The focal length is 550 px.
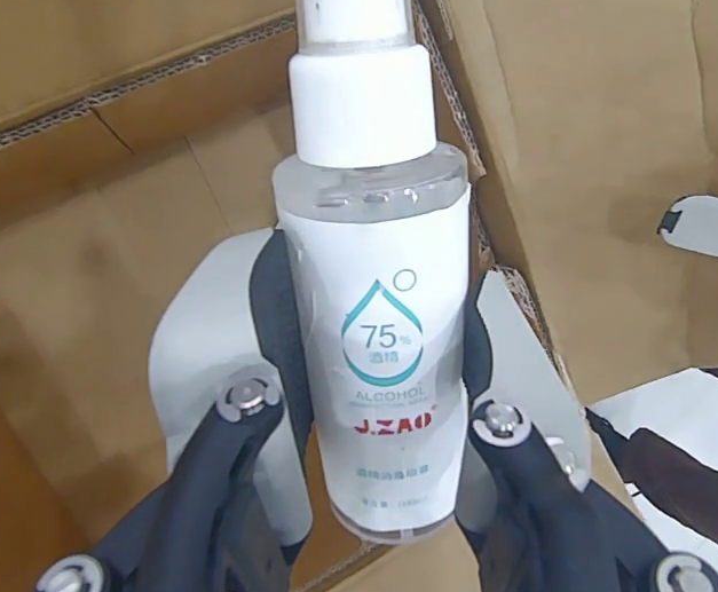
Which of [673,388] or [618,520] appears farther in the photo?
[673,388]

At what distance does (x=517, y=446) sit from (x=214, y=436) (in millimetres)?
48

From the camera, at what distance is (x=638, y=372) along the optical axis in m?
0.31

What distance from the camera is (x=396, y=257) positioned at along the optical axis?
108 millimetres

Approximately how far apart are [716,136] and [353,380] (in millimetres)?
232

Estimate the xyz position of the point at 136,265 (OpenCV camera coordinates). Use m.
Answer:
(-0.153, -0.021, 0.382)

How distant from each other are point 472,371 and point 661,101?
0.20 meters

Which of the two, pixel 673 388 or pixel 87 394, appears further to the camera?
pixel 673 388

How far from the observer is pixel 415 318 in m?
0.11

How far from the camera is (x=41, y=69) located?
0.20 m

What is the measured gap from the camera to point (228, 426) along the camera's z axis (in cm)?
8.9

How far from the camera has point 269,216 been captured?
402 millimetres

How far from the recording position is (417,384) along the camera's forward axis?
119mm

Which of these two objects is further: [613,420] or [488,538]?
[613,420]

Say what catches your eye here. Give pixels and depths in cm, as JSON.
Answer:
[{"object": "spray bottle", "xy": [364, 113], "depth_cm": 10.5}]

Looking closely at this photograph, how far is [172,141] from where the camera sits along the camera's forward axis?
0.38 metres

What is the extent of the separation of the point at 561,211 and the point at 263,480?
0.772ft

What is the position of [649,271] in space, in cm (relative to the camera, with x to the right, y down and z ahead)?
(15.5, -1.3, 28.2)
